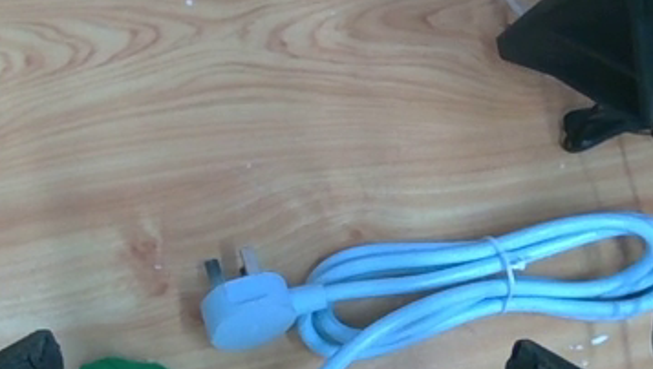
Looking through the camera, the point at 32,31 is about 33.6 centimeters away.
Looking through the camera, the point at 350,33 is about 37.2 centimeters away.
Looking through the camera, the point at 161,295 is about 32.5 centimeters away.
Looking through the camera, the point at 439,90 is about 37.7 centimeters away.
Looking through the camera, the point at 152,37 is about 34.9 centimeters away.
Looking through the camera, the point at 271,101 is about 35.6 centimeters away.
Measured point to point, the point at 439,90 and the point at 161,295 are 15.9 centimeters apart.
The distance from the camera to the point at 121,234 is 32.7 centimeters.
